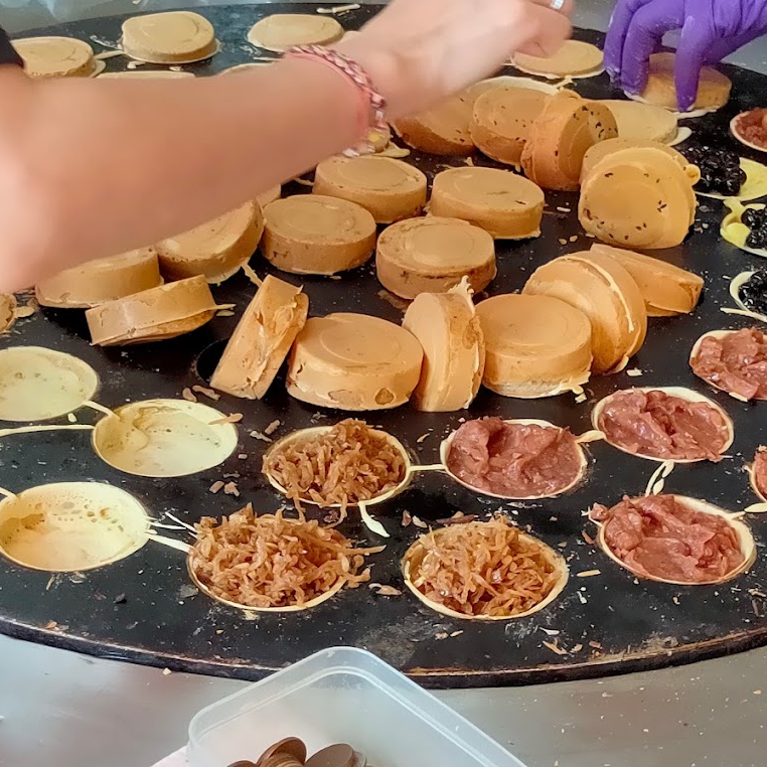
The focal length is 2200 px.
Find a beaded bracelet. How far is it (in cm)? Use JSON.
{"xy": [365, 93], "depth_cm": 106.5}
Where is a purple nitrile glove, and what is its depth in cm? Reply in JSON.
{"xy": [743, 1], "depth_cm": 151.2}
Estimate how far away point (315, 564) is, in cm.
109.2
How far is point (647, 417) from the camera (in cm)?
120.2
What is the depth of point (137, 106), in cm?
98.4
